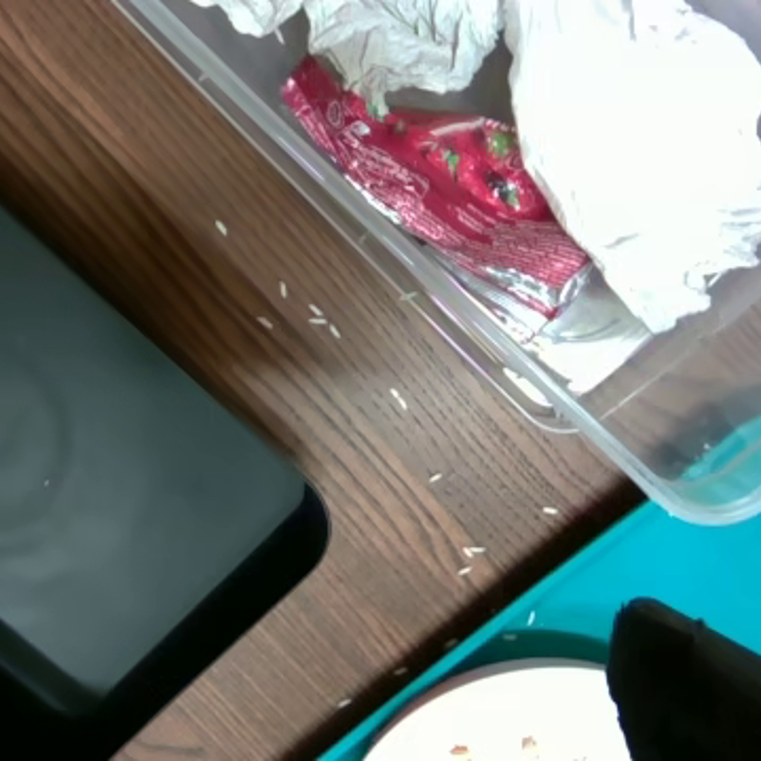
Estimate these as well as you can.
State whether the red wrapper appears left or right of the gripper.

right

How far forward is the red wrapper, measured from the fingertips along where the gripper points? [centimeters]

about 17.3 cm

